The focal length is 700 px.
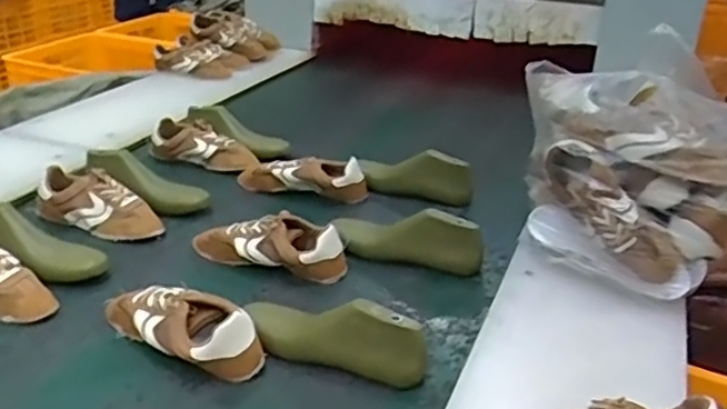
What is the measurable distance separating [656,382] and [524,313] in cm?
21.5

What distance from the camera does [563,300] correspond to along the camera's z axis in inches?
38.92

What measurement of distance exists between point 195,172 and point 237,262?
15.17 inches

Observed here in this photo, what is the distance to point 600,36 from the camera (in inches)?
87.97

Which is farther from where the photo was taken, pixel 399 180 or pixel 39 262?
pixel 399 180

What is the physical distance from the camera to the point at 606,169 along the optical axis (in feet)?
3.138

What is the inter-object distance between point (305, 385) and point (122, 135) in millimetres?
882

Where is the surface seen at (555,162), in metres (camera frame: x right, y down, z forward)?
(0.269, -0.058, 0.976)

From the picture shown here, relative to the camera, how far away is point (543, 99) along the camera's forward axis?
99.3cm

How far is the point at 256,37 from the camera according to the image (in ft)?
6.734

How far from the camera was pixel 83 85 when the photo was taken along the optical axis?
6.582ft

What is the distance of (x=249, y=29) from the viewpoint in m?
2.084

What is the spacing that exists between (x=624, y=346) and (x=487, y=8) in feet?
4.715

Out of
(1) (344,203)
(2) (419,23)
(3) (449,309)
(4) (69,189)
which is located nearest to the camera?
(3) (449,309)

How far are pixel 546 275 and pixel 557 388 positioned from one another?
162mm

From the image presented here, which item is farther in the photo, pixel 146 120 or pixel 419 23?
pixel 419 23

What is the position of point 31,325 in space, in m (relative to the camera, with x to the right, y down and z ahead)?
(-0.446, 0.162, 0.935)

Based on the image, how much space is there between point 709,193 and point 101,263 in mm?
869

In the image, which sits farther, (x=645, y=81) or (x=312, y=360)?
(x=645, y=81)

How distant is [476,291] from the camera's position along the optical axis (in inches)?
41.38

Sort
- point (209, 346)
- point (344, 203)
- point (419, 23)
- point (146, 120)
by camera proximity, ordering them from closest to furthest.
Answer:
point (209, 346) → point (344, 203) → point (146, 120) → point (419, 23)

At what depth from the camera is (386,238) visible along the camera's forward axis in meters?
1.111

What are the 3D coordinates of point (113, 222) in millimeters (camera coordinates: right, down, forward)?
(-416, 31, 1160)
